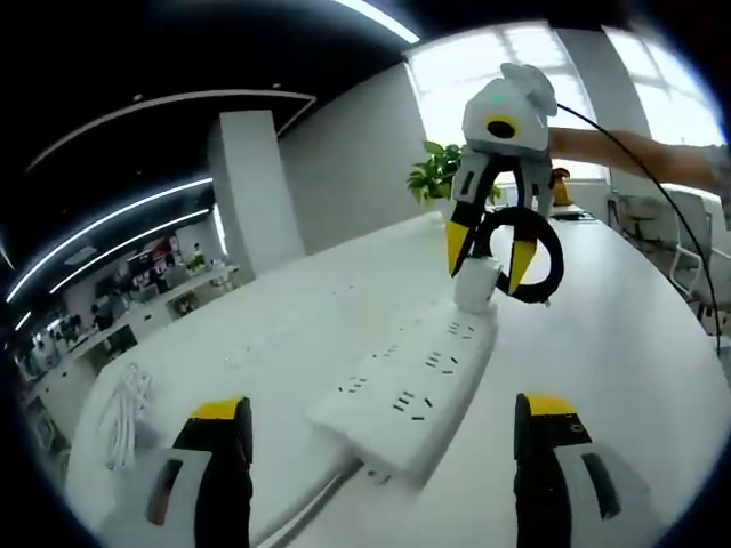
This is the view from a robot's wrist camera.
Q: I need to know: is the spot at pixel (x=423, y=346) over 40 centimeters from the camera?
A: no
Q: Please tell me the depth of the spot at pixel (x=243, y=319) as seen from the camera.
A: 45.3 centimeters
Q: the spot at pixel (x=482, y=323) further from lens than the spot at pixel (x=264, y=265)
A: no
Q: Determine the distance from the spot at pixel (x=385, y=170) to the spot at pixel (x=423, y=346).
A: 261.7 centimeters
